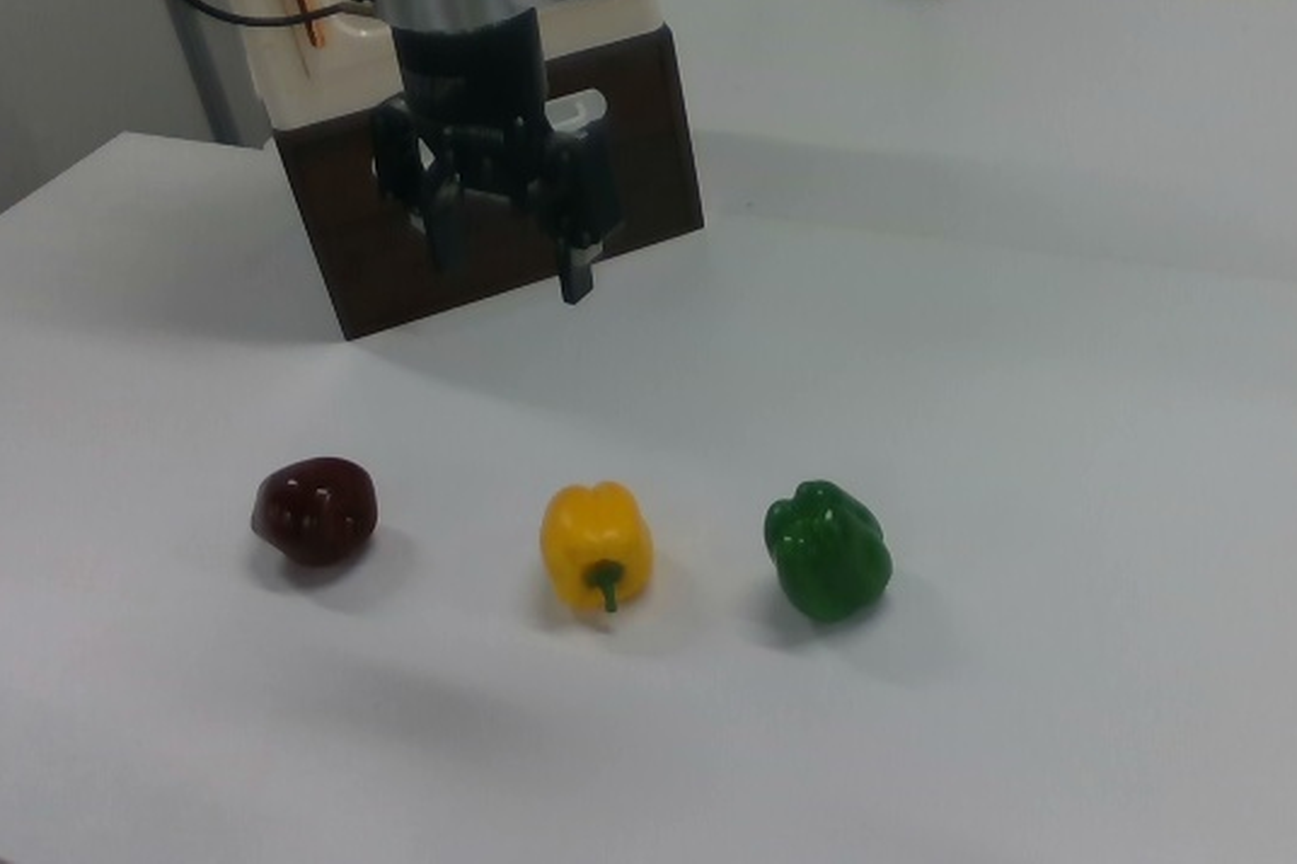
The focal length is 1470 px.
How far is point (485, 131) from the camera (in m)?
0.782
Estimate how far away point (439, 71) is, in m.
0.742
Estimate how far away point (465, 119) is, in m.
0.753
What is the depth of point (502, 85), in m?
0.750
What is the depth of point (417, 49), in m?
0.739
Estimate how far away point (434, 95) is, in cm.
75.0
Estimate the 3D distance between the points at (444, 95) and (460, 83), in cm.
1.2
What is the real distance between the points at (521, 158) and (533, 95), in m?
0.035
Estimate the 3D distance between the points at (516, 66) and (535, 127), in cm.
3.7
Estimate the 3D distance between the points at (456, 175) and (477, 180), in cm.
1.5
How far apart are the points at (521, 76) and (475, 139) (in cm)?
5.2
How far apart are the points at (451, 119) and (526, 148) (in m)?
0.043
